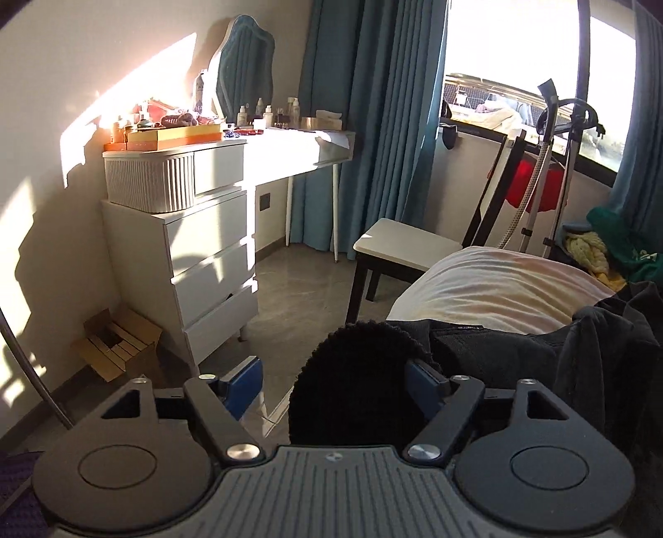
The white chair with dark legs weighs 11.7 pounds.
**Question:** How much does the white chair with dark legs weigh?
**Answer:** 11.7 pounds

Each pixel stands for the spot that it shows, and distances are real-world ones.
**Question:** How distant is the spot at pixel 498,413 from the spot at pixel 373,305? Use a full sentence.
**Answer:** distance from the spot at pixel 373,305 to the spot at pixel 498,413 is roughly 1.539 meters

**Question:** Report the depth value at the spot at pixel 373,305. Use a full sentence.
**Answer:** The range from the camera to the spot at pixel 373,305 is 1.614 meters.

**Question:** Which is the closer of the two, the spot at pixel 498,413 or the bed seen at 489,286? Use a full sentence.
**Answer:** In the depth comparison of the spot at pixel 498,413 and the bed seen at 489,286, the closer one is the spot at pixel 498,413.

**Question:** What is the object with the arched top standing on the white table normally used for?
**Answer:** It is a mirror, used for looking at your own reflection.

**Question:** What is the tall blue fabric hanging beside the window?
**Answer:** It is a curtain.

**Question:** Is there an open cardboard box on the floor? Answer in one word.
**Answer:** Yes

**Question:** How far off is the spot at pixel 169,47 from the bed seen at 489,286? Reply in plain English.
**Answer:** Straight-line distance, the bed seen at 489,286 to the spot at pixel 169,47: 1.309 meters.

